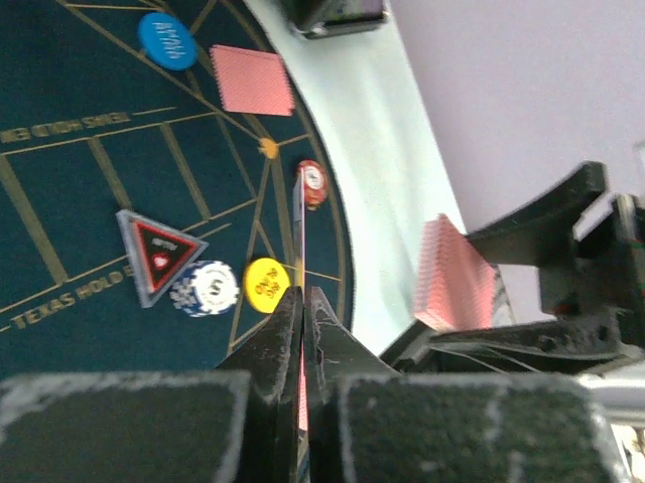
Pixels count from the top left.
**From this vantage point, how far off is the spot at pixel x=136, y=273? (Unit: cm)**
Approx. 30.5 centimetres.

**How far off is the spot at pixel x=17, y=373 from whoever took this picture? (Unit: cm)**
Approx. 24.3 centimetres.

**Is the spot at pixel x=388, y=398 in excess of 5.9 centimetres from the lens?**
No.

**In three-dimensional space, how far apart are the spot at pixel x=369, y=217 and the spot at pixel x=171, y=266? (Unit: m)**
Approx. 0.296 metres.

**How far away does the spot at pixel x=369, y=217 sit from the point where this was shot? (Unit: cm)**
Approx. 55.6 centimetres.

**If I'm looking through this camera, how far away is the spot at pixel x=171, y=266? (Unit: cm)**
Approx. 32.1 centimetres.

